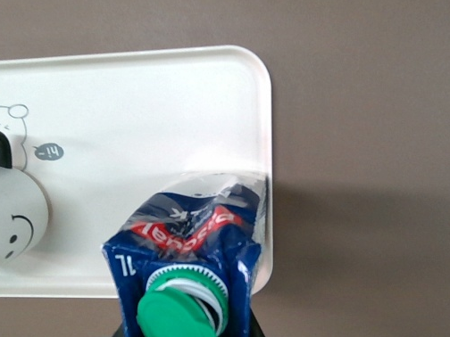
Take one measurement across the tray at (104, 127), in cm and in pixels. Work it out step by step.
Physical size ≈ 22.3 cm
Edge pixels: (95, 55), (112, 297)
Size in the image = √((112 - 95)² + (297 - 55)²) = 243 px
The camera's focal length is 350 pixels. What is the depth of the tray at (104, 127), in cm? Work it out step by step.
Distance = focal length × physical size / size in the image = 350 × 22.3 / 243 = 32.1 cm
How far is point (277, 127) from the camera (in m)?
0.297
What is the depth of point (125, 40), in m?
0.291
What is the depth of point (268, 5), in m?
0.276
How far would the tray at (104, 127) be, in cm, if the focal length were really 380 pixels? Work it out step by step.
Distance = focal length × physical size / size in the image = 380 × 22.3 / 243 = 34.9 cm
